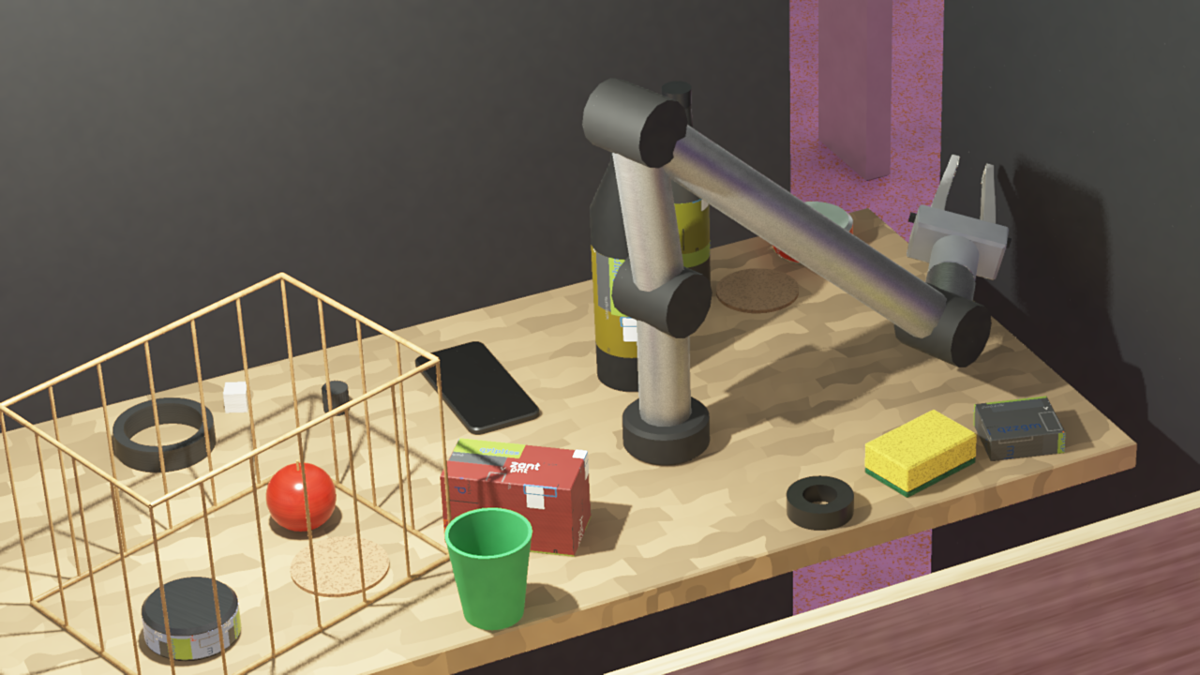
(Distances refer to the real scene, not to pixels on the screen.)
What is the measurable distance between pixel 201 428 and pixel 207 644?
0.34 meters

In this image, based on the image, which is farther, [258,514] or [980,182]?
[980,182]

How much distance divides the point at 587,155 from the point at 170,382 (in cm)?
52.1

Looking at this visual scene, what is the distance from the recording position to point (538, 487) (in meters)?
2.71

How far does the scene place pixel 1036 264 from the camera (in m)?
3.17

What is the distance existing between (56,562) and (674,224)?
2.061ft

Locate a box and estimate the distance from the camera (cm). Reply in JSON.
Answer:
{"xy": [1019, 428], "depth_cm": 285.5}

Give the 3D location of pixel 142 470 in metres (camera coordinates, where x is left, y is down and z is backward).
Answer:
(0.436, 0.127, -2.891)

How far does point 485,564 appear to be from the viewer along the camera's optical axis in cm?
260.7

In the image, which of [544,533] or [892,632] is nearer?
[892,632]

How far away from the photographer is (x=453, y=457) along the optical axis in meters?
2.76

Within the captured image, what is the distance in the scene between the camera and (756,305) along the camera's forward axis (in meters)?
3.11

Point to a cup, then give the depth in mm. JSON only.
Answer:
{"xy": [490, 565], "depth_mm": 2608}

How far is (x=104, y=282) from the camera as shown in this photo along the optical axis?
10.394 ft

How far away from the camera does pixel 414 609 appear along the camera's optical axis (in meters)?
2.69

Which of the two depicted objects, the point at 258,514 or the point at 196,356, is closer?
the point at 258,514

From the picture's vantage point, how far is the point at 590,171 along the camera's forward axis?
3.36m

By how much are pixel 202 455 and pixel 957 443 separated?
71.9 centimetres

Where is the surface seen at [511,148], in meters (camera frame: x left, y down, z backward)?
(0.097, -0.206, -3.303)
